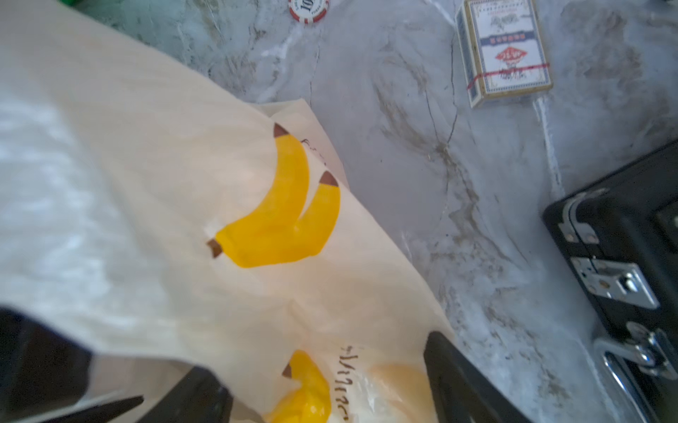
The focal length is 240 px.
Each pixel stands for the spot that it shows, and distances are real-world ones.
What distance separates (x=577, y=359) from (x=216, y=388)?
265 mm

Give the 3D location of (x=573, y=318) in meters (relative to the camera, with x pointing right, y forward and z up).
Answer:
(0.195, 0.193, -0.082)

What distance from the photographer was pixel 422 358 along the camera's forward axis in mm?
110

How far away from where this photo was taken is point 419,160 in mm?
215

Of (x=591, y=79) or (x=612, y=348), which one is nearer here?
(x=612, y=348)

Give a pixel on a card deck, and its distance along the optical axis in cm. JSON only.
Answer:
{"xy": [505, 51], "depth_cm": 20.1}

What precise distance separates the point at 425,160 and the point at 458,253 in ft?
0.266

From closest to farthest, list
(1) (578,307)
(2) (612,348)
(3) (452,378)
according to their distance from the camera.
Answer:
1. (3) (452,378)
2. (2) (612,348)
3. (1) (578,307)

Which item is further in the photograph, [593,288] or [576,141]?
[576,141]

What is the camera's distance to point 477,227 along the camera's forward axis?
0.205 metres

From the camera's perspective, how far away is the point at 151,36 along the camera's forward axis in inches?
9.68

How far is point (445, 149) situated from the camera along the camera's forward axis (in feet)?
0.703

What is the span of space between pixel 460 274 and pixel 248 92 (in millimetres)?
251

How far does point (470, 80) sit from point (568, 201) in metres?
0.121

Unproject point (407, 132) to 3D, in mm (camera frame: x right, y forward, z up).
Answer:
(68, 218, 67)

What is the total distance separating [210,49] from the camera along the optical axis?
24.1cm

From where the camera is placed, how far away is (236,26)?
0.242 m

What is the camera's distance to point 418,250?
8.15 inches

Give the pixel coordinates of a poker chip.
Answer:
(308, 10)
